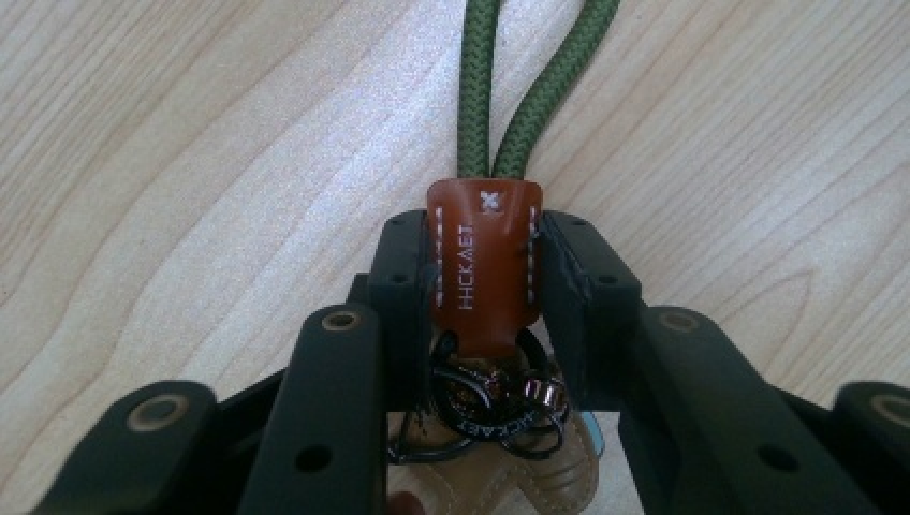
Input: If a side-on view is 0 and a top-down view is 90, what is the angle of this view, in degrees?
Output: 86
